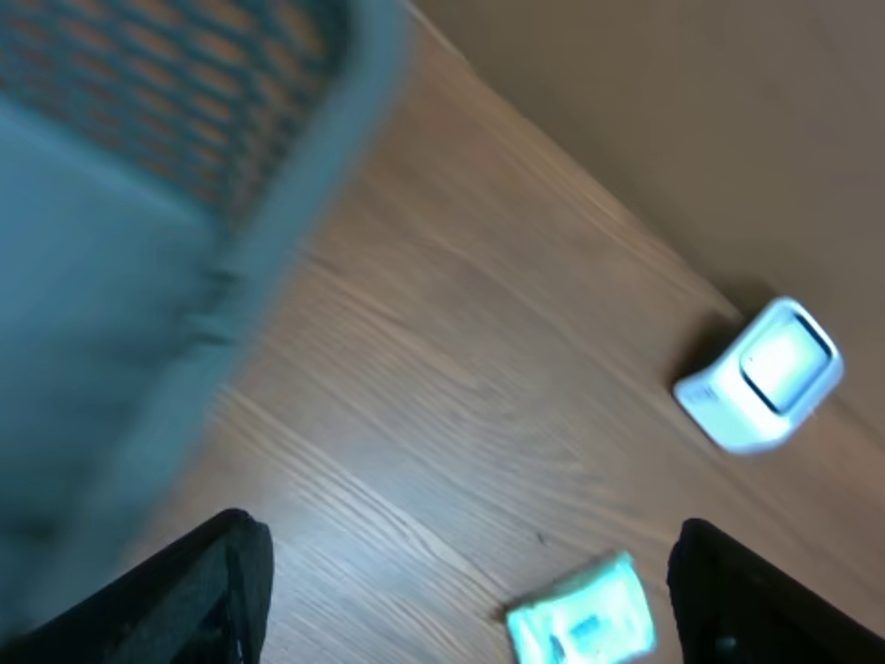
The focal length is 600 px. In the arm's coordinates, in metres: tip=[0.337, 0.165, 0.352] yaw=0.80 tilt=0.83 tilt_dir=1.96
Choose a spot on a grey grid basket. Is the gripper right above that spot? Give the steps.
Grey grid basket: pixel (122, 137)
Spot straight below the gripper: (253, 517)
Offset right in the picture ≈ -0.110 m
Offset up in the picture ≈ 0.235 m
Picture right, in the arm's axes = (cos(yaw), sin(yaw)) = (cos(0.80), sin(0.80)) = (0.697, 0.717)
Picture up, in the arm's axes = (-sin(yaw), cos(yaw)) = (-0.717, 0.697)
Move = offset right × picture right + offset up × picture up = -0.110 × (0.697, 0.717) + 0.235 × (-0.717, 0.697) = (-0.245, 0.085) m
Goal = tip + move = (0.337, 0.165) + (-0.245, 0.085) = (0.092, 0.250) m
Length of the move = √((-0.245)² + 0.085²) = 0.259 m
Lined up (within 0.02 m)? 0.259 ≥ 0.02, so no
